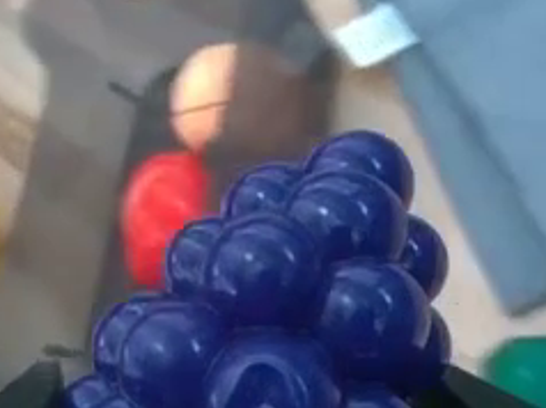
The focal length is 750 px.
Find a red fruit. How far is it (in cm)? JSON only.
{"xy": [168, 191], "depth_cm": 29.6}
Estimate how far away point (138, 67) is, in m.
0.395
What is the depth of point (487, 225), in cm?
26.2
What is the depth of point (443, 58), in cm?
28.7
